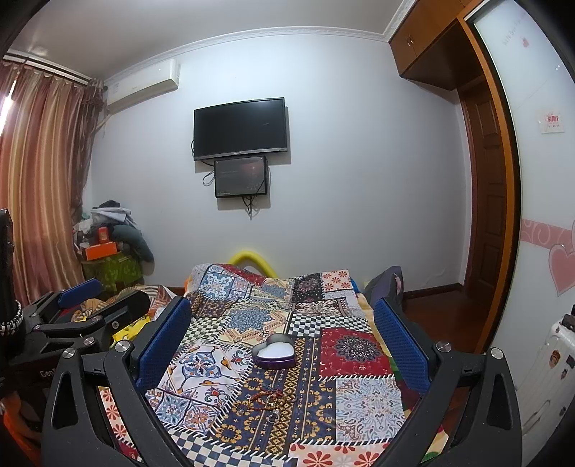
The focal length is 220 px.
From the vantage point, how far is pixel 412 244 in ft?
5.401

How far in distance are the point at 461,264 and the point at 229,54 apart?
9.590 ft

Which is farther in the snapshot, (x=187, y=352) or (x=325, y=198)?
(x=325, y=198)

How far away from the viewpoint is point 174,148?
1593mm

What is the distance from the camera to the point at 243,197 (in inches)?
64.83

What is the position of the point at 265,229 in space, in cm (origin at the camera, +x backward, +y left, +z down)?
(-168.2, 11.7, -6.6)

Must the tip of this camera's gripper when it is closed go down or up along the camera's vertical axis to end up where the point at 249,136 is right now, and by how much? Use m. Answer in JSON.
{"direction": "up", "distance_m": 0.773}

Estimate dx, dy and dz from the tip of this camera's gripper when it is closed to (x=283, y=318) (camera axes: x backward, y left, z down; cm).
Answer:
(-48.3, -0.8, 19.5)

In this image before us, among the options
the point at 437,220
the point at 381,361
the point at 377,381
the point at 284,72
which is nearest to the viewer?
the point at 377,381

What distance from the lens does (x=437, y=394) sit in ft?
0.146

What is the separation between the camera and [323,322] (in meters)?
0.608

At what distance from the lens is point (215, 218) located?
168.6 centimetres

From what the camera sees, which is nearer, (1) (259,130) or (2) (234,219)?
(1) (259,130)

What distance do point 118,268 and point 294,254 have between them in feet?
4.706

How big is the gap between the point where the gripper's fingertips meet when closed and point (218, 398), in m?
0.324

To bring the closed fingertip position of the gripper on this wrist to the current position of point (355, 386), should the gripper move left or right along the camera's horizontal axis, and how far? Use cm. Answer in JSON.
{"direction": "right", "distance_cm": 13.7}

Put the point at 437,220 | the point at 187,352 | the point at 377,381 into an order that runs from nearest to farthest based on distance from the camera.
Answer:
the point at 377,381 → the point at 187,352 → the point at 437,220

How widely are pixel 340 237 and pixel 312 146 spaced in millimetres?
725

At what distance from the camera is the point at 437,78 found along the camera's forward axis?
3.941 ft

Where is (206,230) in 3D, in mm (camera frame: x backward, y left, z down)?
(-1707, 587, -58)

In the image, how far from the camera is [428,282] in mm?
1705

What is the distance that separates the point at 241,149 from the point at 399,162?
4.042ft

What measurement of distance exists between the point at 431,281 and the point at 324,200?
1.293m

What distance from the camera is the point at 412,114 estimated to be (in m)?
1.437

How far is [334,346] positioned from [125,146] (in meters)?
2.241

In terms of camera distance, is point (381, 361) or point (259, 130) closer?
point (381, 361)

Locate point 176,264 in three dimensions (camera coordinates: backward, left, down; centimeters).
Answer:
(-177.3, 89.7, 23.6)
